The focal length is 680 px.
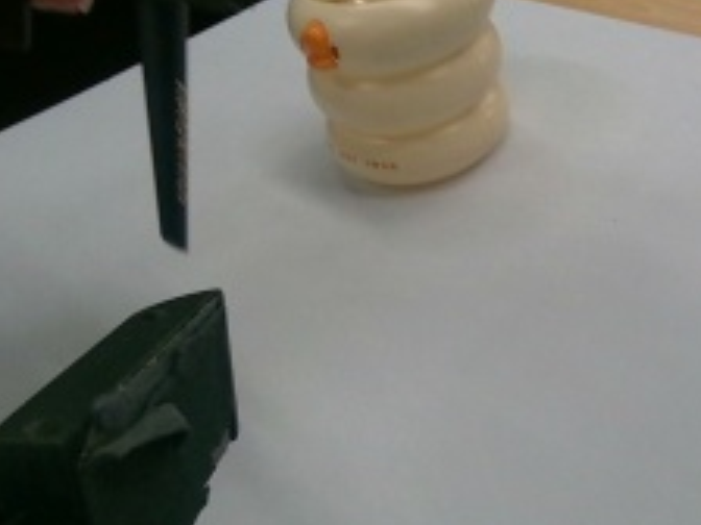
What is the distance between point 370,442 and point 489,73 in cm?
19.4

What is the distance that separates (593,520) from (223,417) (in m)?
0.164

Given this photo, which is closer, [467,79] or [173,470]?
[173,470]

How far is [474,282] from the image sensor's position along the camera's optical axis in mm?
303

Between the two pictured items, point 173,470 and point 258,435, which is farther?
point 258,435

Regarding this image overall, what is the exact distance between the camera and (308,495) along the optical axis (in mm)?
247

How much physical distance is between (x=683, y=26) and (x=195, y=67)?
364mm

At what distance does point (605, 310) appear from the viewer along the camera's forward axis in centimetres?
26.9

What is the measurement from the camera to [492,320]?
283 millimetres

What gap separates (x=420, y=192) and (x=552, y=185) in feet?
0.227

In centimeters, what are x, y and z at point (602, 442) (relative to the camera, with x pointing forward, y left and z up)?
(22.8, -8.9, -6.4)

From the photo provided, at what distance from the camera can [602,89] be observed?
1.274ft

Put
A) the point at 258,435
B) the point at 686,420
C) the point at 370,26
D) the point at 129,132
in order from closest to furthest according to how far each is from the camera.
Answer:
the point at 686,420
the point at 258,435
the point at 370,26
the point at 129,132

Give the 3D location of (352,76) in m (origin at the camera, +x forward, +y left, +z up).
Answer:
(0.325, -0.002, 0.087)

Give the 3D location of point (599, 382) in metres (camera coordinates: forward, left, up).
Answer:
(0.245, -0.094, -0.046)

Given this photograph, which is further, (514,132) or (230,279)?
(514,132)

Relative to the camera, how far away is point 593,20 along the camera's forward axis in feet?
1.485

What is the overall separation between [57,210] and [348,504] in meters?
0.292

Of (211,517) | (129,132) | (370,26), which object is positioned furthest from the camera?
(129,132)

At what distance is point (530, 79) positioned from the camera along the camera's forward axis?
41.5 cm

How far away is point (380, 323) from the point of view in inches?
11.83

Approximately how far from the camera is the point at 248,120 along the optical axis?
1.535 ft

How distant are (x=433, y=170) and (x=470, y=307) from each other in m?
0.090
